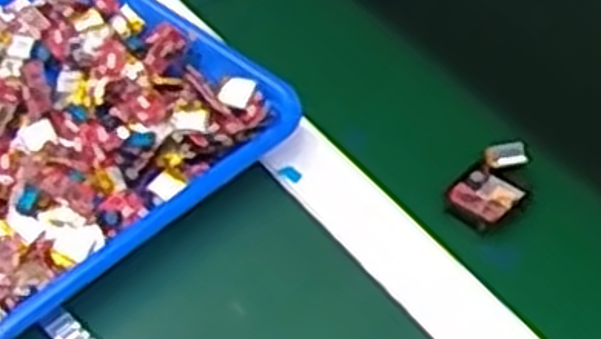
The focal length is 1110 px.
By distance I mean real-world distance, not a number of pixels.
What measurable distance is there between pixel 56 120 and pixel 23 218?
7.5 centimetres

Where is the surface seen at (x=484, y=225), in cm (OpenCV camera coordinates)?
(9.8, 3.0, 59.4)

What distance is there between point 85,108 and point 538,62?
0.96 m

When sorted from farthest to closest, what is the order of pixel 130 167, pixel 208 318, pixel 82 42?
1. pixel 82 42
2. pixel 130 167
3. pixel 208 318

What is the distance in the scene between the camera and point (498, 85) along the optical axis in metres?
1.54

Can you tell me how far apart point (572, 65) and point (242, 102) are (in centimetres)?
92.6

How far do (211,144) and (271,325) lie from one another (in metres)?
0.12

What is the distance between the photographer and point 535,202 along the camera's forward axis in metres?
0.59

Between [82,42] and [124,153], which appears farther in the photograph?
[82,42]

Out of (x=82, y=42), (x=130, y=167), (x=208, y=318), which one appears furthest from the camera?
(x=82, y=42)

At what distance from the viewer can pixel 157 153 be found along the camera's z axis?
0.61m

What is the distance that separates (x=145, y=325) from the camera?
1.783 ft

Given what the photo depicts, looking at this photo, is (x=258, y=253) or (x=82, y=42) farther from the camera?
(x=82, y=42)

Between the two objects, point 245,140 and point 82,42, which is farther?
point 82,42

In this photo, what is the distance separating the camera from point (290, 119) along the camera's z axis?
61.0 centimetres

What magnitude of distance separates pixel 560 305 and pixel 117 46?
29.1 centimetres

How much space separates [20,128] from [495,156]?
0.861 ft

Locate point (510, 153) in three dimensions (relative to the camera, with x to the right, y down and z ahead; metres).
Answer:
(0.115, -0.009, 0.610)

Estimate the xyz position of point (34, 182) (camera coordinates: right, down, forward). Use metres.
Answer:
(-0.141, 0.007, 0.584)

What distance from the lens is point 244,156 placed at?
1.940ft

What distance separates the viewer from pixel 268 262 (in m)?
0.56

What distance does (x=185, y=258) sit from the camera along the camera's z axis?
1.857 ft

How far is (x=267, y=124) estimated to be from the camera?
1.981 feet
